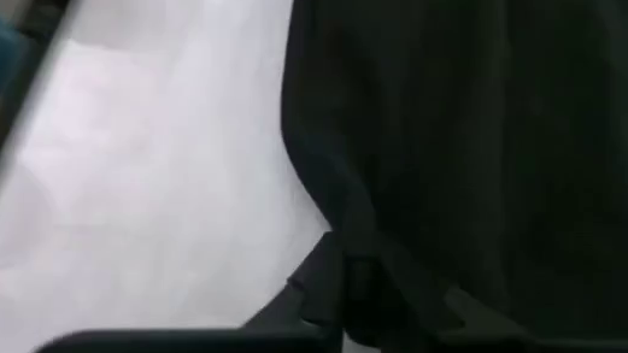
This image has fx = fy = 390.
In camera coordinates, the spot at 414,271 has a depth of 8.0 cm.
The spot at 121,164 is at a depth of 12.5 cm.
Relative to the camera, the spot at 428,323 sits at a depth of 6.1 cm.
